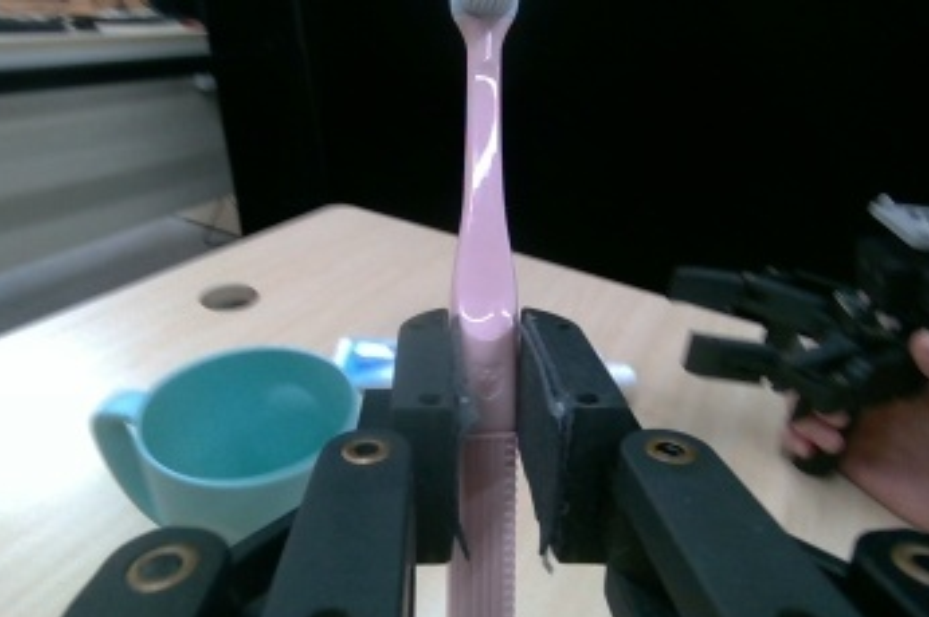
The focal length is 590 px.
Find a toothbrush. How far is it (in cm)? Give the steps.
Location: (481, 307)
Opposite edges: (453, 321), (518, 322)
Span in pixels = √((518 - 453)² + (322 - 321)²) = 65 px
True span ≈ 1.1 cm
Depth = focal length · true span / span in pixels = 590 · 1.1 / 65 = 10.0 cm
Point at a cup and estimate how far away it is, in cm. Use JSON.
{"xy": [213, 438], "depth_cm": 26.7}
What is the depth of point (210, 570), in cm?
5.6
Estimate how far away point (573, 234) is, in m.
1.214
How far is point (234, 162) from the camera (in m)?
1.356
